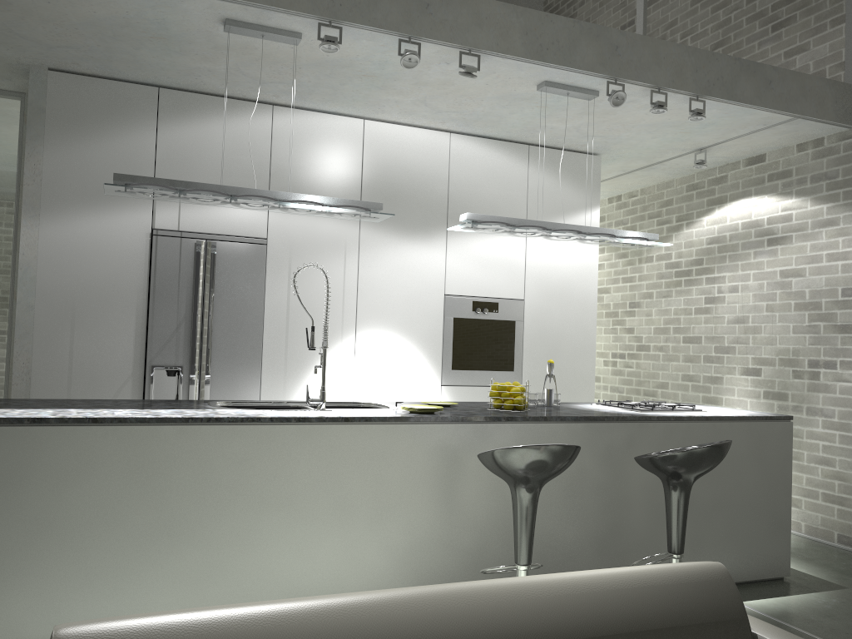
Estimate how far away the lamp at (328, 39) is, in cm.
385.8
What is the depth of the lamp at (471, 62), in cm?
417.3
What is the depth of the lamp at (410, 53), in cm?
401.8
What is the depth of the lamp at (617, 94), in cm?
451.9
